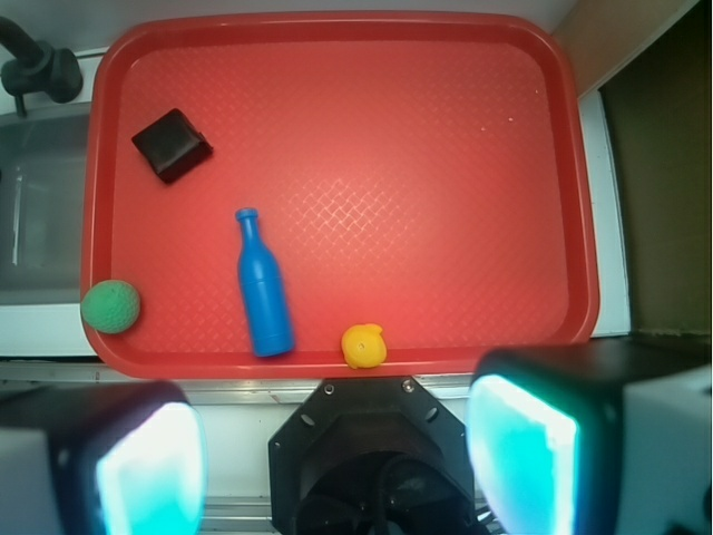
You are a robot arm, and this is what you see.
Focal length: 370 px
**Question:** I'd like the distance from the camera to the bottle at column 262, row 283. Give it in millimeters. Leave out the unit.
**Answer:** 274

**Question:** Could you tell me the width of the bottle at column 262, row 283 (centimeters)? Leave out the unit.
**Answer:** 3.2

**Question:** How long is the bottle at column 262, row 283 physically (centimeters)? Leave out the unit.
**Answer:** 11.5

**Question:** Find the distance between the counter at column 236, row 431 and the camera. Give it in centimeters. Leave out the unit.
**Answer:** 29.0

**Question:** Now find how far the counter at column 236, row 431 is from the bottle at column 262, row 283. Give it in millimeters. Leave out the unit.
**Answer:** 123

